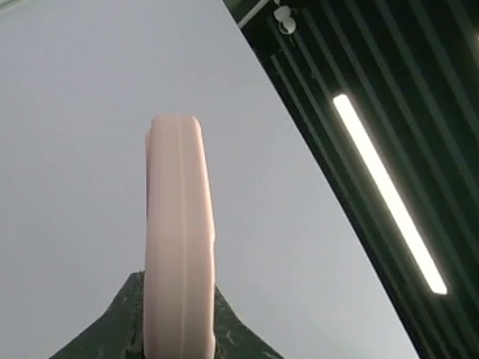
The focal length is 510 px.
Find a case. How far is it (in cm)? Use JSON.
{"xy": [180, 217], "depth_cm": 9.5}
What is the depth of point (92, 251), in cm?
82.0
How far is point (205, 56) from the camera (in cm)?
87.0
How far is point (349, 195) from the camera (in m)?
2.850
